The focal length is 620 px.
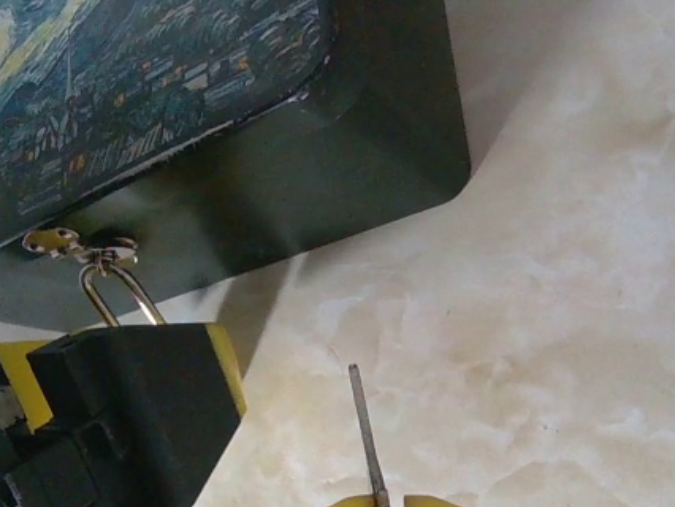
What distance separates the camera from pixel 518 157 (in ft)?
0.671

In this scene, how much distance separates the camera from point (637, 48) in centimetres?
19.0

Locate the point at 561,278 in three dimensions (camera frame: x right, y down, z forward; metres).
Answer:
(0.069, 0.008, 0.186)

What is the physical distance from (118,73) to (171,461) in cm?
11.7

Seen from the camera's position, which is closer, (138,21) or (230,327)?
(138,21)

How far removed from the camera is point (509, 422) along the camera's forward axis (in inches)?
7.23

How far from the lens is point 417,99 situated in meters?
0.181

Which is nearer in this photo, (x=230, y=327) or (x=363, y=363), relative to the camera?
(x=363, y=363)

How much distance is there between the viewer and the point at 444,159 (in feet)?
0.633

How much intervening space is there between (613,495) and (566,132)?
0.111 metres

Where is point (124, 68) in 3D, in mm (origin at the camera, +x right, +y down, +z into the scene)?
(-64, -55, 193)

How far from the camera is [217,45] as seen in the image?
0.554ft

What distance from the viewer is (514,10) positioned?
220mm

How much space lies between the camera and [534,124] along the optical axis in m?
0.204

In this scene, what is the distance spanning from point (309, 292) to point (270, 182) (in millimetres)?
68

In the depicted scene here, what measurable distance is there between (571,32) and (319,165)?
100mm

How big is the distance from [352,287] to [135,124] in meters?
0.093

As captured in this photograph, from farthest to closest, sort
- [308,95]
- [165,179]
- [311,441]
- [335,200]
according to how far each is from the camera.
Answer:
[311,441]
[335,200]
[165,179]
[308,95]

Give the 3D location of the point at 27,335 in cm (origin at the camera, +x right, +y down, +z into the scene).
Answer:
(-17.1, 4.6, 35.2)

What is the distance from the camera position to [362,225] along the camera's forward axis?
0.225 metres

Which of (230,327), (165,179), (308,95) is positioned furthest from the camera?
(230,327)

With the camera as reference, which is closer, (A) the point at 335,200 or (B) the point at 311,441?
(A) the point at 335,200

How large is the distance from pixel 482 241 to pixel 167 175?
3.98 inches
